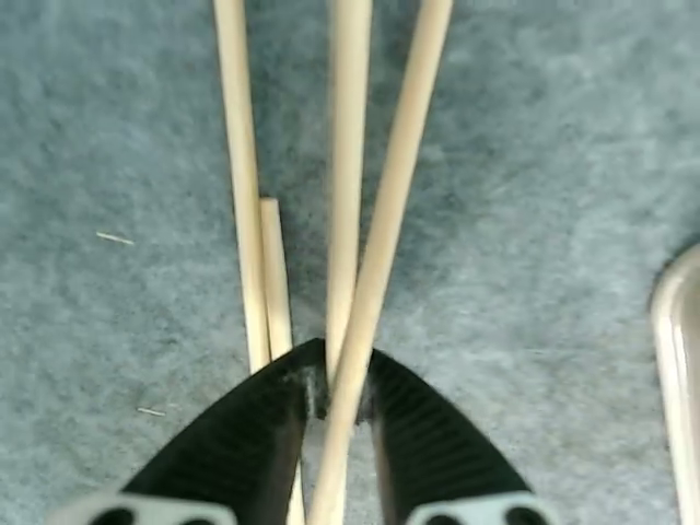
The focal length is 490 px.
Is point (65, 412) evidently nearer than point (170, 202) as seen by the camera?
No

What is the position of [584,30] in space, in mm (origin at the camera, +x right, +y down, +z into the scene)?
(47, -49, 105)

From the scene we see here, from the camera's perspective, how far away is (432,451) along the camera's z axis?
90 millimetres

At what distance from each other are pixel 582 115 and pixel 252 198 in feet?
0.254

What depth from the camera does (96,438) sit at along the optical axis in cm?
14.5

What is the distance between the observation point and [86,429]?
14.4 cm

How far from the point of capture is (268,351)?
5.23 inches

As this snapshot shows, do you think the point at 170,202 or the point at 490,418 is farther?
the point at 490,418

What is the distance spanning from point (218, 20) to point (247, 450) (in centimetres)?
8.5

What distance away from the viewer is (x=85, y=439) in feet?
0.476

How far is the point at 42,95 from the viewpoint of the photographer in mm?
109

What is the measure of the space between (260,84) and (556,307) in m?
0.091

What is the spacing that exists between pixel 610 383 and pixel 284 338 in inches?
3.60

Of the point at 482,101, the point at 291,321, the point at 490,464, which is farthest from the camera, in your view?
the point at 291,321

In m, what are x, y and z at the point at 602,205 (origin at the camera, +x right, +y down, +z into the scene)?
(0.057, -0.014, 0.119)

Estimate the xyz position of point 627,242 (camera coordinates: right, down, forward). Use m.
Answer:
(0.065, -0.005, 0.123)

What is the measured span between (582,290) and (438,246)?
0.040m

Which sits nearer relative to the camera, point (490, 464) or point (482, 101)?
point (490, 464)

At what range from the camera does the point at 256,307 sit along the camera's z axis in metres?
0.126

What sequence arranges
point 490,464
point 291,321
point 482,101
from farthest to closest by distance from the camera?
point 291,321
point 482,101
point 490,464

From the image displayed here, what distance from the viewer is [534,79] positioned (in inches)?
4.27

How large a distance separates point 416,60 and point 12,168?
9.6 centimetres

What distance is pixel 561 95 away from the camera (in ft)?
0.360
